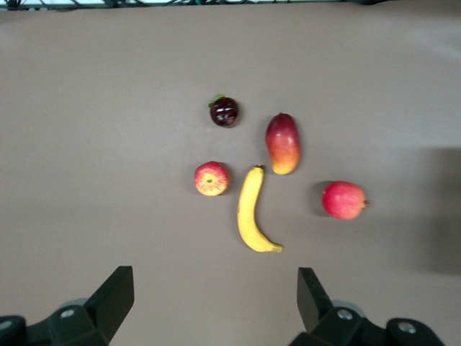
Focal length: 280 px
Can you tell me how I should move the hand, sideways, vertically and forward or back, to get to the apple at (212, 174) (mm)? No need to be exact. Number only. Positive means right and down and forward.
(-32, -30, 401)
Find the left/right offset of the banana relative to the tips of the gripper. Answer in mm. No need to be exact. Number only. Use signs: + is right.
54
how far is the banana in front of gripper along the direction its pointing
Answer in mm. No need to be exact. Number only.
420
